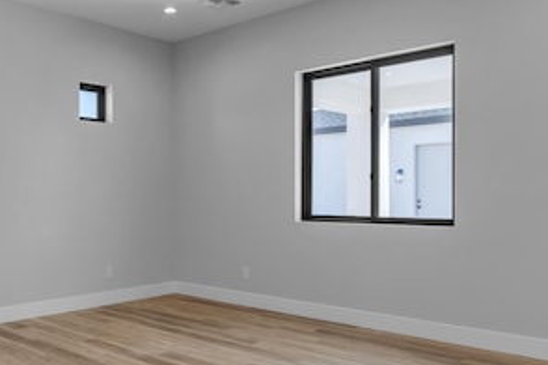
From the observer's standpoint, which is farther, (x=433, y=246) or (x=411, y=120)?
(x=411, y=120)

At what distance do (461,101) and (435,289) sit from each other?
1532 millimetres

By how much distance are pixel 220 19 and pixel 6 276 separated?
349 cm

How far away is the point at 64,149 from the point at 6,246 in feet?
3.83

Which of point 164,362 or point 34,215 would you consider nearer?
point 164,362

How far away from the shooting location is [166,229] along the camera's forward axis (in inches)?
255

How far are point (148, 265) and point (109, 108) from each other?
189 cm

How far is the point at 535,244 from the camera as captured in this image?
4281mm

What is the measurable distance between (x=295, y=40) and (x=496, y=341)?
10.7ft

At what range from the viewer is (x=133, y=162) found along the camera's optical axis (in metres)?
6.06

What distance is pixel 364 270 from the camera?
5.07 m

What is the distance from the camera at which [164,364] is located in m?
3.66

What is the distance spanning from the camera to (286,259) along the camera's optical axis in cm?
558

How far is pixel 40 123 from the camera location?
5.08 metres

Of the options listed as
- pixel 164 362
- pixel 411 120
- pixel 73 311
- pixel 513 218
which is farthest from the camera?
pixel 411 120

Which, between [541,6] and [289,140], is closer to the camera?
[541,6]

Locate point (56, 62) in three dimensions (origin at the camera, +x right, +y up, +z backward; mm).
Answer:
(-2258, 1247, -5259)

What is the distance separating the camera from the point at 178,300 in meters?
5.98

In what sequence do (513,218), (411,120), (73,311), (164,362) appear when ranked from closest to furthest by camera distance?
(164,362)
(513,218)
(73,311)
(411,120)

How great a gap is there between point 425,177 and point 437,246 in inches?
67.9

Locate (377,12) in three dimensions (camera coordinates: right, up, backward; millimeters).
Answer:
(867, 1513, -5060)

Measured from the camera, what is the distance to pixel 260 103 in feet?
19.2

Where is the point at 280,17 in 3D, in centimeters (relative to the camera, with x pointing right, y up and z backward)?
(2, 171, -571)
